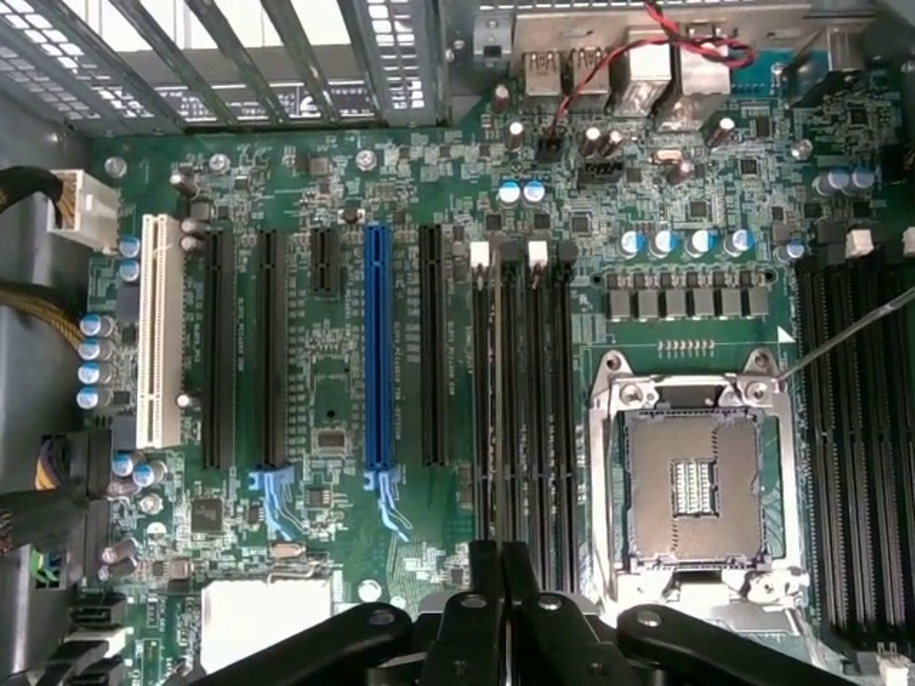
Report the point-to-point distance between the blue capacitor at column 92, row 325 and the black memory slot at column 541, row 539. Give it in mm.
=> 185 millimetres
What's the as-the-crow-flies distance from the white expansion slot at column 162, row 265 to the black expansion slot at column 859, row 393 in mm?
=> 265 millimetres
